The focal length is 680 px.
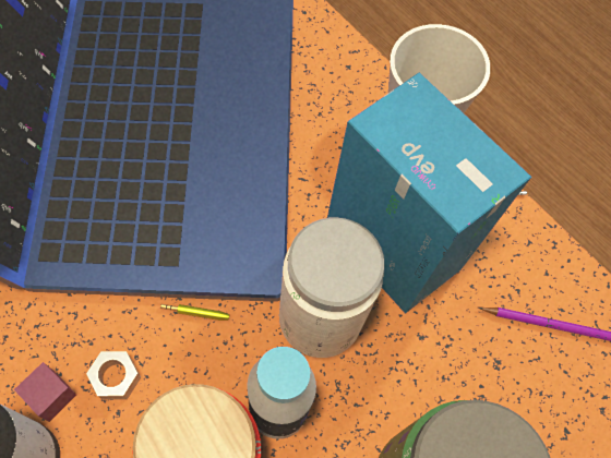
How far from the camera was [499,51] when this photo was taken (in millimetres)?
1459

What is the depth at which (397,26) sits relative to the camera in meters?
1.473

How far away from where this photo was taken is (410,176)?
1.323ft

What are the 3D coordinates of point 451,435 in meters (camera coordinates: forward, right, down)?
(0.370, 0.078, 0.111)

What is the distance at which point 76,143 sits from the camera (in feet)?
1.832

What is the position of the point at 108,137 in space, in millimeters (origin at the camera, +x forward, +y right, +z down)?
(562, -167, -77)

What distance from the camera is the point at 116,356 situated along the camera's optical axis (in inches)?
18.97

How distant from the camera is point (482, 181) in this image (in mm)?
404

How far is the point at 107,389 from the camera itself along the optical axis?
0.471 m

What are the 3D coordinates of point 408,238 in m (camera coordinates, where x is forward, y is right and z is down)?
(0.445, 0.066, 0.006)

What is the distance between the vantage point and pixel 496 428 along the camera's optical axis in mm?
373

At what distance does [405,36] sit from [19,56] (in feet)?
1.009

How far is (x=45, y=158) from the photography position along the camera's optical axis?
1.802 ft

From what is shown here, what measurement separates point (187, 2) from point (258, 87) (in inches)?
4.61
